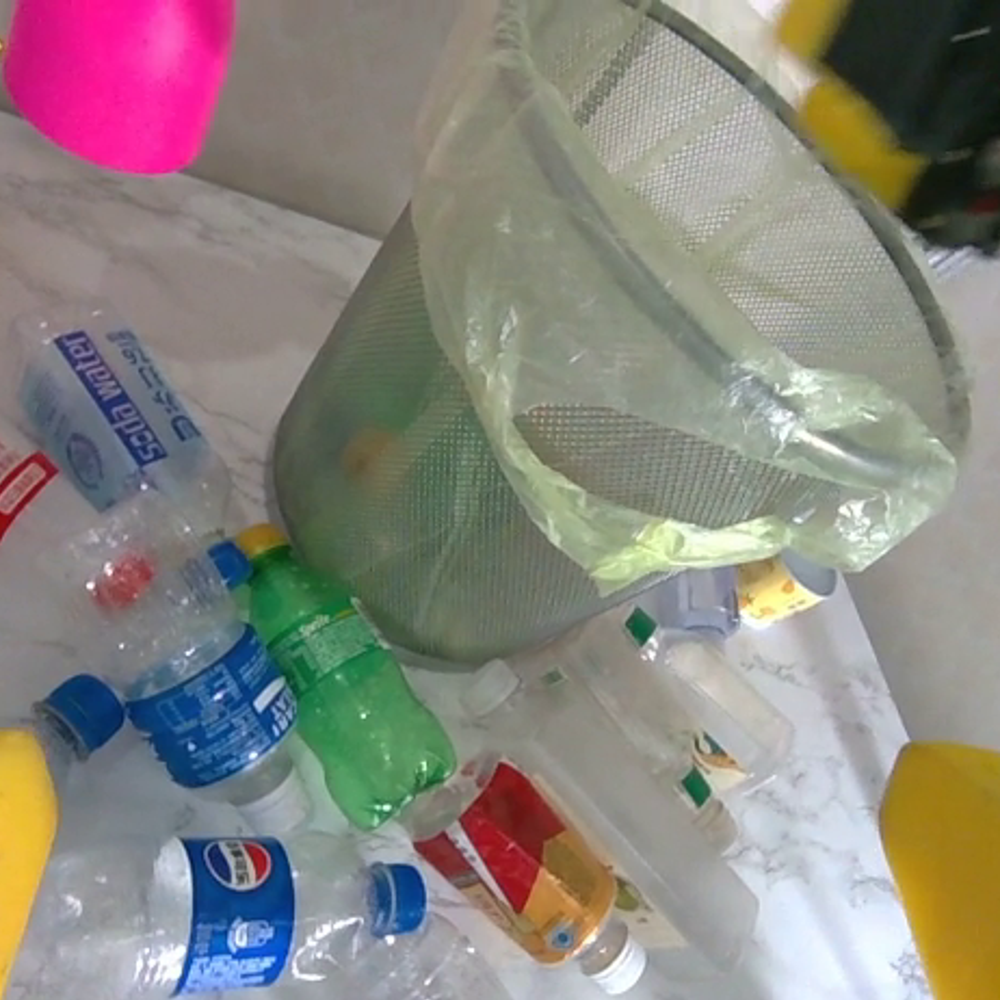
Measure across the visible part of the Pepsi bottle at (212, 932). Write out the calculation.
True span ≈ 5.6 cm
Edge pixels: (196, 838), (222, 990)
Span in pixels = √((222 - 196)² + (990 - 838)²) = 154 px
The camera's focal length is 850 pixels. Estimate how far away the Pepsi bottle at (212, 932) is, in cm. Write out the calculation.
Depth = focal length · true span / span in pixels = 850 · 5.6 / 154 = 30.9 cm
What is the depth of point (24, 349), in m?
0.397
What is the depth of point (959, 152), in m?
0.273
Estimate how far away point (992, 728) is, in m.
0.749
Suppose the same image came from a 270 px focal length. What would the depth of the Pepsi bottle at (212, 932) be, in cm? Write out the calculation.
Depth = focal length · true span / span in pixels = 270 · 5.6 / 154 = 9.8 cm
